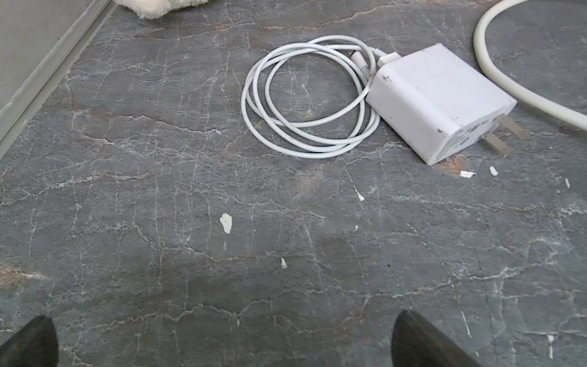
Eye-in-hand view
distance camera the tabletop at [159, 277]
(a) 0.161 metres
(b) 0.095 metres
a
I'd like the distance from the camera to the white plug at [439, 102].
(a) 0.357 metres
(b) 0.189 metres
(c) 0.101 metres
b
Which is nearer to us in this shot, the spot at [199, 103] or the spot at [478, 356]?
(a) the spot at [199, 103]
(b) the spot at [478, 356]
b
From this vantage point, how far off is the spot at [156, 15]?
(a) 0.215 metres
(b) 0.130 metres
a
